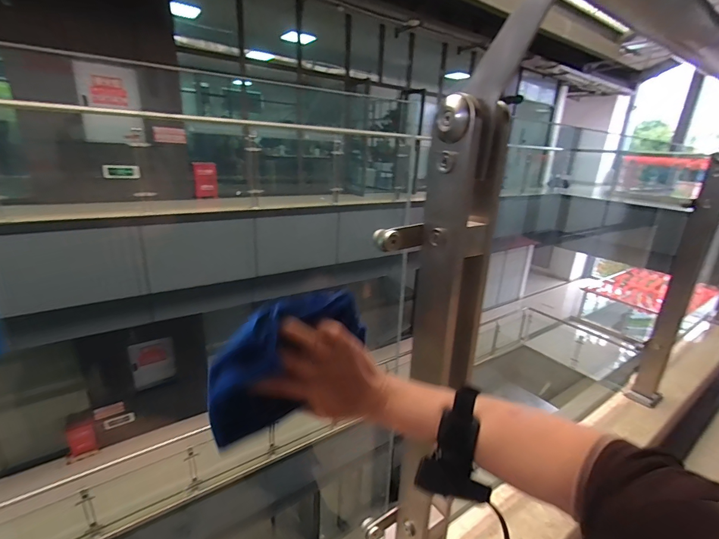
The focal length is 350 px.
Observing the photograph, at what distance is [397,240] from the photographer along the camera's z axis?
16.39 inches

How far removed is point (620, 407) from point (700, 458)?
16.29 inches

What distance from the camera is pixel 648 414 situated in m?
1.255

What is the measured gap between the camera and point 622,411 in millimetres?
1292

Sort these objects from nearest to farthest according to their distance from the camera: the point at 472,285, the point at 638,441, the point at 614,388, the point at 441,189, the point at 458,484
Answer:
the point at 458,484 → the point at 441,189 → the point at 472,285 → the point at 638,441 → the point at 614,388

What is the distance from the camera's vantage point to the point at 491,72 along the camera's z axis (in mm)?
363

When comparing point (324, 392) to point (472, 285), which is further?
point (472, 285)

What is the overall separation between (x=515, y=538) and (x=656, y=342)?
35.34 inches

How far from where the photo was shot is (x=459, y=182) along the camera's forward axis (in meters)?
0.389

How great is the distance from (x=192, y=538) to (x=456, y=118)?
46.00 inches

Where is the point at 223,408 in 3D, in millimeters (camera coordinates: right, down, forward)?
(-127, 129, 329)

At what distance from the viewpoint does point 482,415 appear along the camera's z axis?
0.340m

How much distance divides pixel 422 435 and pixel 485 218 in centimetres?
25.7

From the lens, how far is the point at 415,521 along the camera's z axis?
1.856 ft

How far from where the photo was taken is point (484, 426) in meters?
0.335

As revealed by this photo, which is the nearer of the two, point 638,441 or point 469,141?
point 469,141

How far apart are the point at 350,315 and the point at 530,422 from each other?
0.203 metres

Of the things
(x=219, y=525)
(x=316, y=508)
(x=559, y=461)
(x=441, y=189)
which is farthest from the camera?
(x=219, y=525)

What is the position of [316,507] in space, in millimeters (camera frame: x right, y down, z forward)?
(-104, 580, 863)

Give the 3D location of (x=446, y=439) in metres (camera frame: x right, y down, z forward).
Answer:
(0.086, 0.169, 0.350)

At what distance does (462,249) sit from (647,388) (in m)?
1.356

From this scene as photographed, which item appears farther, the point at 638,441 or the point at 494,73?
the point at 638,441

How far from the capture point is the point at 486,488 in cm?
33.5
